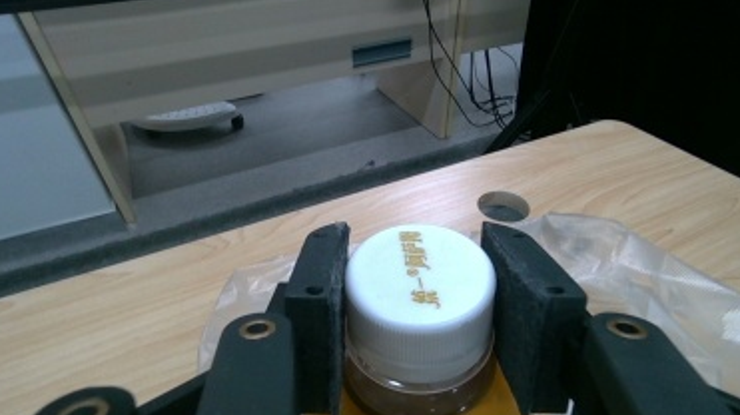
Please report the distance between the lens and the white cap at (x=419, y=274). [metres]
Roughly 0.091 m from the viewpoint.

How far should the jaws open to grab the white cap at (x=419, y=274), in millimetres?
28 mm wide.

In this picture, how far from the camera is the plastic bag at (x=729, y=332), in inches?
Approximately 9.0 in.

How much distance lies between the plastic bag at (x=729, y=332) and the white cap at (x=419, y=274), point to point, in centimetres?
Close to 23.1 cm.

